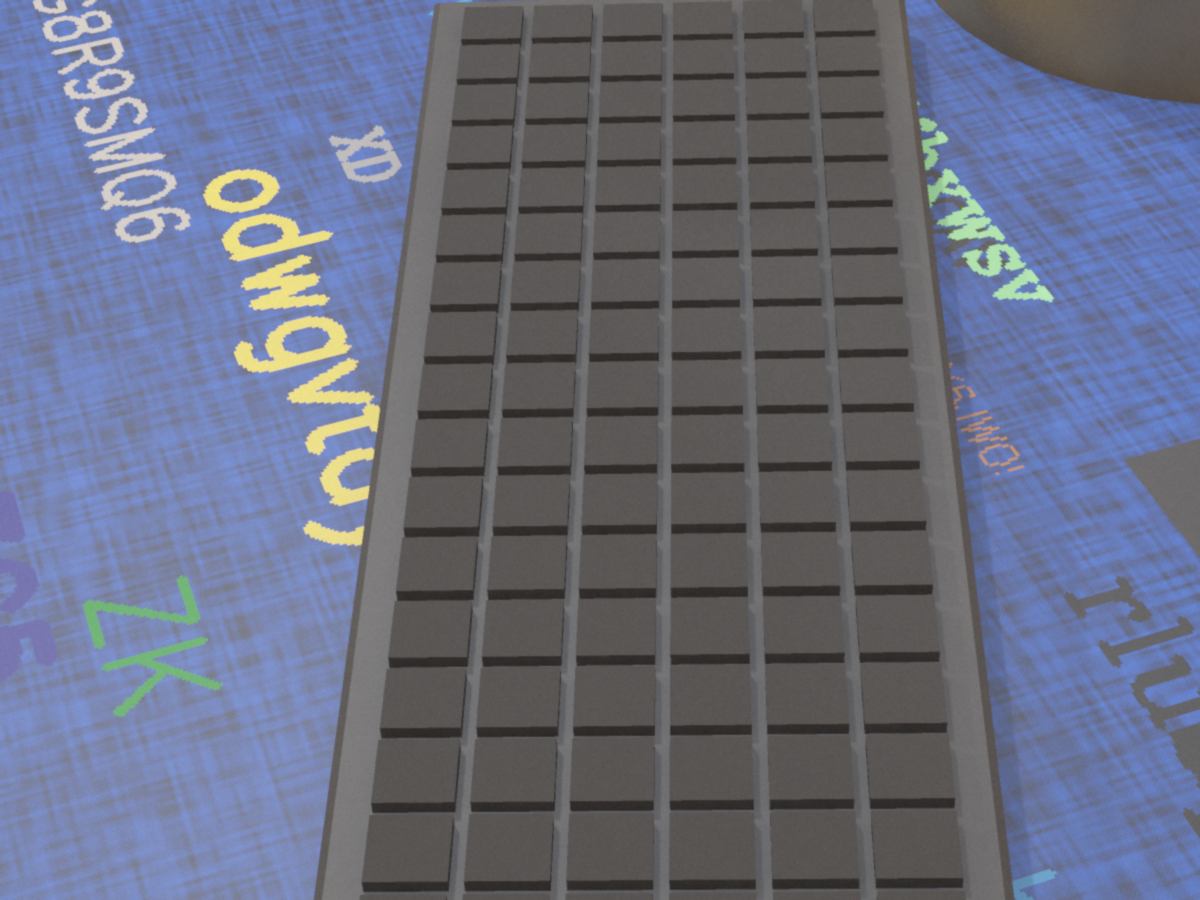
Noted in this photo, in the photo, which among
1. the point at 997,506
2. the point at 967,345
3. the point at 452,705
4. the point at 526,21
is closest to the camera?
the point at 452,705

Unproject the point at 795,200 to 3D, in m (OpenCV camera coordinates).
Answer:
(0.048, -0.061, 0.622)

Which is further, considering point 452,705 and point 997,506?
point 997,506

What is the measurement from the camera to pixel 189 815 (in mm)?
506

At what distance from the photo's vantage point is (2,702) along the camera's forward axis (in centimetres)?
53.1

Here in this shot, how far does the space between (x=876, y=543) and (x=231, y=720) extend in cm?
13.9

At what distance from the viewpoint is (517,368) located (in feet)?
1.898

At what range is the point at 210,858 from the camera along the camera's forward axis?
0.497 meters

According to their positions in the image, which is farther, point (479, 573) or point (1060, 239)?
point (1060, 239)

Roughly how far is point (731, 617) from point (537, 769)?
5.5cm

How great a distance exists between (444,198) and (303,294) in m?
0.042

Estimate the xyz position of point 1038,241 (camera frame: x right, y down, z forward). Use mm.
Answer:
(109, -52, 633)

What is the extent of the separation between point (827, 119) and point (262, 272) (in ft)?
0.487

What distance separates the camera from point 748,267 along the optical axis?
608 millimetres

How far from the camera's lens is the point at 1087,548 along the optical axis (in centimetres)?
55.2

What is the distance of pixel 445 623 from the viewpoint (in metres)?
0.519

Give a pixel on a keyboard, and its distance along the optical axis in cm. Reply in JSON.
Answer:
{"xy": [666, 479], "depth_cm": 55.3}

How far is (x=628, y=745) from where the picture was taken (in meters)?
0.492
